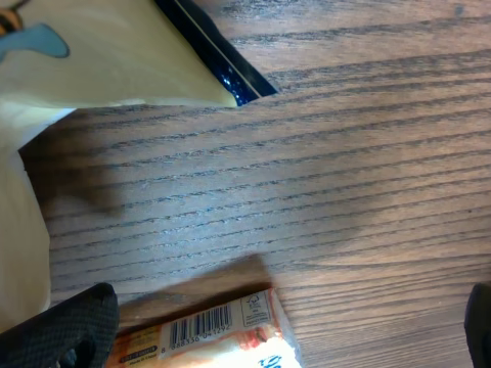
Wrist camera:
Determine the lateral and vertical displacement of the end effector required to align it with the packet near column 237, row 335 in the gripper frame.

Move 1.7 centimeters left and 3.4 centimeters down.

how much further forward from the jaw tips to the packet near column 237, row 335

Estimated 1.6 centimeters.

